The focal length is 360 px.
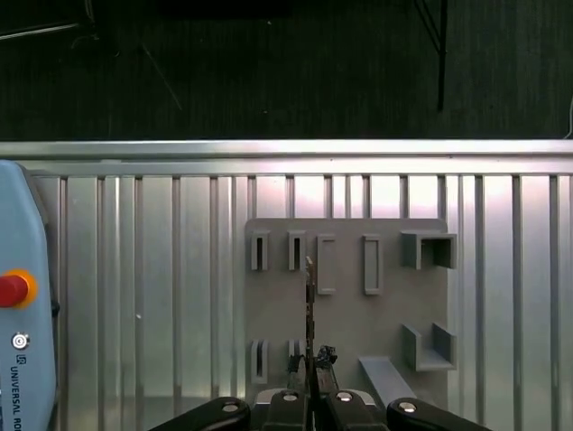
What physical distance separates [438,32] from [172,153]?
1038mm

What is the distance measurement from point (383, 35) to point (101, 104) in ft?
3.169

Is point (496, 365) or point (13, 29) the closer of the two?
point (496, 365)

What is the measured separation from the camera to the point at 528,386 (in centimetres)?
36.8

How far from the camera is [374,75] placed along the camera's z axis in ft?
3.881

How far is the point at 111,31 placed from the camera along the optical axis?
1188mm

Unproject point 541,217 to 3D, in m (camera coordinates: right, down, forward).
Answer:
(0.269, 0.002, 0.373)

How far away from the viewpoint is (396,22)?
119.1 cm

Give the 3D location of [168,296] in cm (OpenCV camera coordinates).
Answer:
(-12.3, 8.4, 36.8)

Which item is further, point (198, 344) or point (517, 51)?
point (517, 51)

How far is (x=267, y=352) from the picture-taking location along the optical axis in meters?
0.346

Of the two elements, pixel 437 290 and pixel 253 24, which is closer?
pixel 437 290

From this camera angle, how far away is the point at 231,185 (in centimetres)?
37.3

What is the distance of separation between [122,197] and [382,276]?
277 mm

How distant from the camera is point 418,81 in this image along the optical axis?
1.182m

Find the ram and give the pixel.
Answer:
(309, 292)

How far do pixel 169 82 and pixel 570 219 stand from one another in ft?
3.777

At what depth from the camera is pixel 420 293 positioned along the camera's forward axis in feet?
1.191
